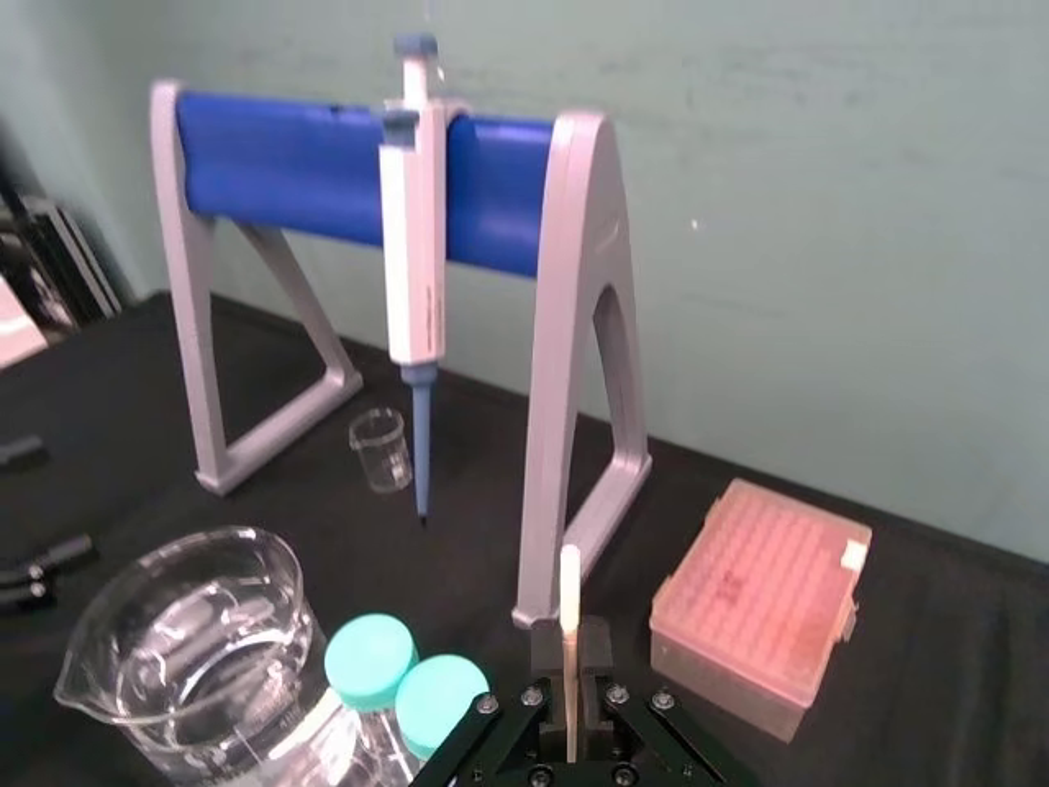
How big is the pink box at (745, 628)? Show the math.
Physical span ≈ 12.6 cm
Edge pixels: (707, 699), (812, 506)
Span in pixels = √((812 − 707)² + (699 − 506)²) = 220 px
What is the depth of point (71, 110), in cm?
122.8
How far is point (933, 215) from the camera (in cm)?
57.0
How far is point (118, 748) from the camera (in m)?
0.343
